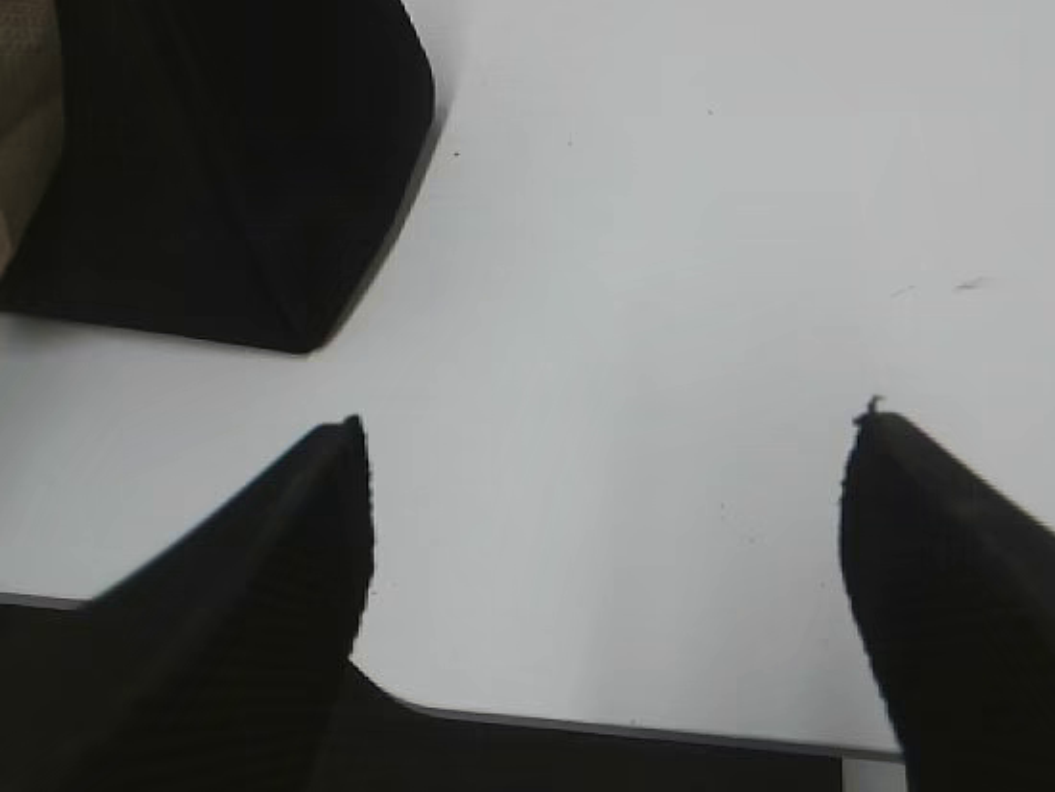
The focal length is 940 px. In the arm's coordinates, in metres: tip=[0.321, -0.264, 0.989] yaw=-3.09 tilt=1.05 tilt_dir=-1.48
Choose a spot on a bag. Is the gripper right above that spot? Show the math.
Bag: at (210, 123)
Spot straight below the gripper: (647, 774)
Error right in the picture ≈ -0.136 m
Error up in the picture ≈ 0.183 m
Picture right, in the arm's axes = (cos(yaw), sin(yaw)) = (cos(-3.09), sin(-3.09)) = (-0.999, -0.052)
Picture up, in the arm's axes = (-sin(yaw), cos(yaw)) = (0.052, -0.999)
Move = error right · picture right + error up · picture up = -0.136 · (-0.999, -0.052) + 0.183 · (0.052, -0.999) = (0.145, -0.176) m
Target = tip + move = (0.321, -0.264) + (0.145, -0.176) = (0.466, -0.440) m
Length of the move = √(0.145² + (-0.176)²) = 0.228 m
Lined up (within 0.02 m)? 0.228 ≥ 0.02, so no
